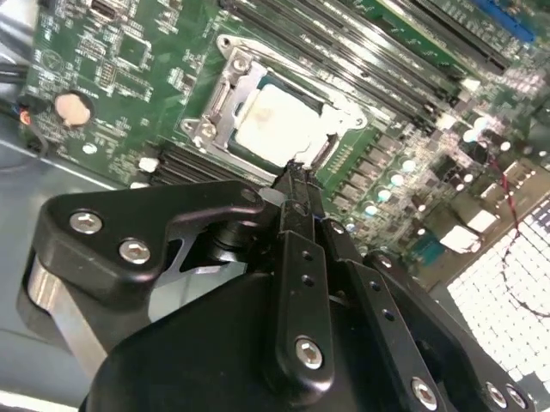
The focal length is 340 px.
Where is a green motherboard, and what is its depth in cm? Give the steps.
Position in the image: (387, 83)
Edge pixels: (38, 125), (532, 125)
Span in pixels = 532 - 38 = 494 px
True span ≈ 32.1 cm
Depth = focal length · true span / span in pixels = 340 · 32.1 / 494 = 22.1 cm
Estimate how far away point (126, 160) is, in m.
0.23
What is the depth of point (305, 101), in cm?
20.7
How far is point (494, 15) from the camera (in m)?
0.18
